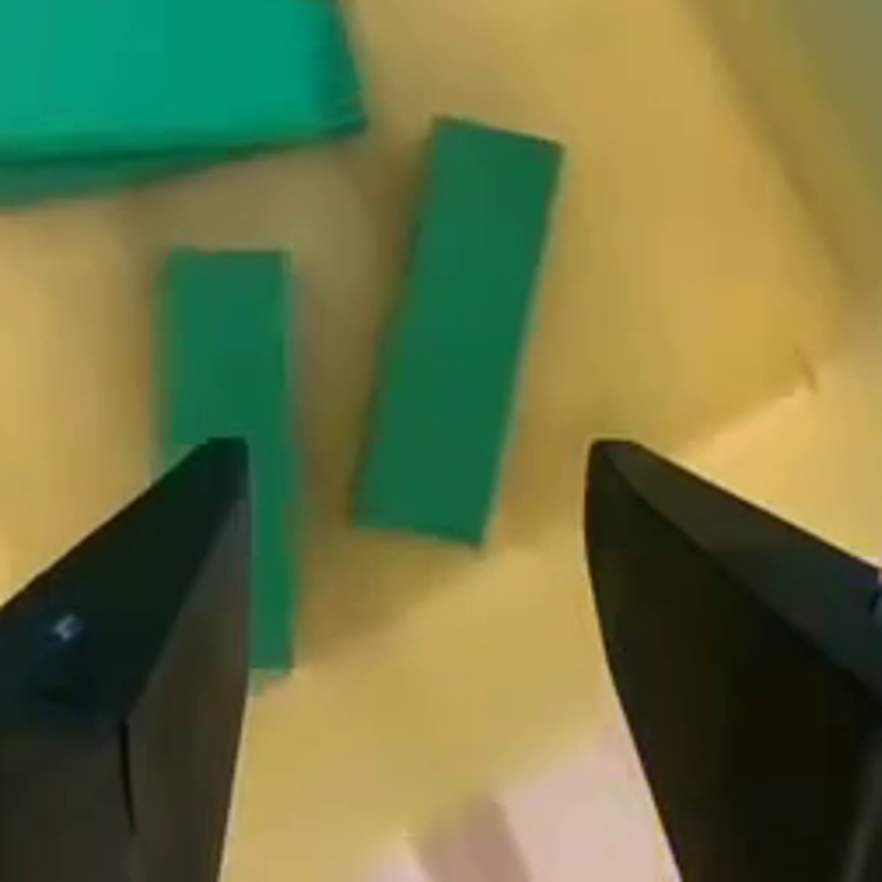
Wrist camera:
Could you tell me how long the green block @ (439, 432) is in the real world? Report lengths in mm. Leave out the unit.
72
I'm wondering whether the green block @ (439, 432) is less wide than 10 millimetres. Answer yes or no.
No
